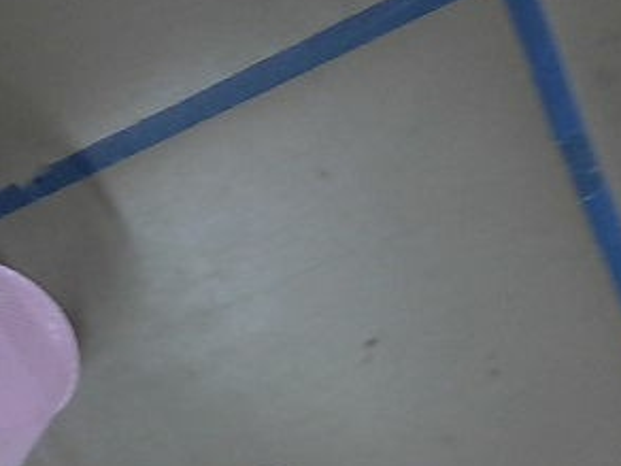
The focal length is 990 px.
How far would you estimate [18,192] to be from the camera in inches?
14.76

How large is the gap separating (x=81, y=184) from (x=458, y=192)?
0.14m

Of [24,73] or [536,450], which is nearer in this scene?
[24,73]

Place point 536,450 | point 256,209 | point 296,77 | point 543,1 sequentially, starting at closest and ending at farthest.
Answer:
point 543,1 → point 296,77 → point 256,209 → point 536,450

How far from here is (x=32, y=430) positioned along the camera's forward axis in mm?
360

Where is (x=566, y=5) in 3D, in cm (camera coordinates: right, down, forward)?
(8.0, -7.1, 32.0)

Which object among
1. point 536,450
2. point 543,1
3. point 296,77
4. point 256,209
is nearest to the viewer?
point 543,1

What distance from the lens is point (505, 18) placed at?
0.32 m

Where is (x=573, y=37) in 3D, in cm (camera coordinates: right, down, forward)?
(8.3, -6.2, 32.4)

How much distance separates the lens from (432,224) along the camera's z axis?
356 mm

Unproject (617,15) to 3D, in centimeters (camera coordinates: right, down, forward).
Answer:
(9.5, -6.7, 31.9)

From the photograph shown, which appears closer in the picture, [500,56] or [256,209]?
[500,56]

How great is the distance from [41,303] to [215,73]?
118 millimetres

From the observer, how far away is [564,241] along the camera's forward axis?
352 mm

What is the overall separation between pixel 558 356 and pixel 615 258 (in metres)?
0.04

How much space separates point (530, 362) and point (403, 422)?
56 mm

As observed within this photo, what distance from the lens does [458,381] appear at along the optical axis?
381 millimetres

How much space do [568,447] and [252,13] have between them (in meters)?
0.20

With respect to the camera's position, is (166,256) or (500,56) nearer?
(500,56)

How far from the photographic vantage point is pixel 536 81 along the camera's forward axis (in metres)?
0.33

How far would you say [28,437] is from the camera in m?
0.36

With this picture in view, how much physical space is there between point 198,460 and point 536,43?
0.711ft

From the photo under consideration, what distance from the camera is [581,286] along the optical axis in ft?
1.18
